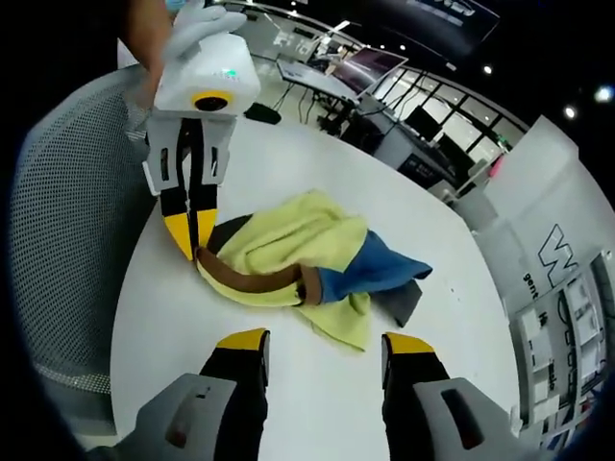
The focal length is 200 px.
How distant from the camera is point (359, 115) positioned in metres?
2.408

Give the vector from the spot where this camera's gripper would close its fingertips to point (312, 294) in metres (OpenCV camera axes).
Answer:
(-0.017, -0.002, 0.071)

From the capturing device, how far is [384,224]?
412mm

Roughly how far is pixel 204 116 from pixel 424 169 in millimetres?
2390

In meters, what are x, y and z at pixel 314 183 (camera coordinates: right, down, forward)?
(-0.007, -0.105, 0.369)

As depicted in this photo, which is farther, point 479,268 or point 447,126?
point 447,126

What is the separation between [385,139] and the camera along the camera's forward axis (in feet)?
7.198

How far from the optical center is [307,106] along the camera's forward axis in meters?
3.273

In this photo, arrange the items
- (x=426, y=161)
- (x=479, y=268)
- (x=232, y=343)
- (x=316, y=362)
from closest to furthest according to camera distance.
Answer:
(x=232, y=343) → (x=316, y=362) → (x=479, y=268) → (x=426, y=161)

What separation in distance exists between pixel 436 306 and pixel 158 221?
0.476m

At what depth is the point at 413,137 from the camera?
6.875 feet

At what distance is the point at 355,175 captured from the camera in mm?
481

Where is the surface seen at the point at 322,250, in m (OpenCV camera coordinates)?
(0.004, 0.011, 0.230)

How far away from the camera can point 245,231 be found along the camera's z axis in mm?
216

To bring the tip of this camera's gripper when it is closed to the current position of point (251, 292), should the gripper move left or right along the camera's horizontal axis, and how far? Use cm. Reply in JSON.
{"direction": "left", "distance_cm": 7.6}

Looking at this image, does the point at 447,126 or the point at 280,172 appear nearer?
the point at 280,172

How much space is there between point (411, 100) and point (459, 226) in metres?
5.205

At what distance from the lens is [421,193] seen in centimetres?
71.2

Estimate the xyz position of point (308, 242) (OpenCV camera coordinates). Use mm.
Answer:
(-11, 2, 231)

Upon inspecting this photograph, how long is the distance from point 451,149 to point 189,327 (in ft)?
13.078

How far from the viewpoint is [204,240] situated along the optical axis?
16.7 cm

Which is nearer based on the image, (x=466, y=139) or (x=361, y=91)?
(x=361, y=91)

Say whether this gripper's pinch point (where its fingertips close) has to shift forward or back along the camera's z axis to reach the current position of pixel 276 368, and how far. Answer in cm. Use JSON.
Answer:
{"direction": "forward", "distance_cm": 3.5}

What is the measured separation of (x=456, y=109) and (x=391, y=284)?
15.741ft

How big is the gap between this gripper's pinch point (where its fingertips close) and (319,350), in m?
0.092

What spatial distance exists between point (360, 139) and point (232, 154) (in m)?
2.388

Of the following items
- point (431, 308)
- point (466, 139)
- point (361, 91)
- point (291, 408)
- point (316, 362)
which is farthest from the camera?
point (466, 139)
